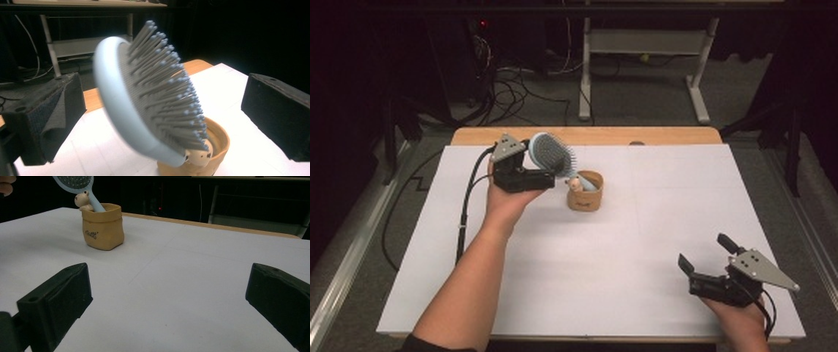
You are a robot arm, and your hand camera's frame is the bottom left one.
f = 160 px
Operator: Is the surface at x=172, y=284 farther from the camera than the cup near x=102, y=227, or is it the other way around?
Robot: the cup near x=102, y=227
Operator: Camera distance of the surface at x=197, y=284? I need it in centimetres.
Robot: approx. 22.5 centimetres
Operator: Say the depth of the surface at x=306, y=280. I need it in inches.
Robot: approx. 9.2 inches
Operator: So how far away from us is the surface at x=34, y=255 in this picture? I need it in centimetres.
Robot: approx. 29.9 centimetres
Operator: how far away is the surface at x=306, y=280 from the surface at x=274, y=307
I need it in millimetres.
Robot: approx. 235 millimetres
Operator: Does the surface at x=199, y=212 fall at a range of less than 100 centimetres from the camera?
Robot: no
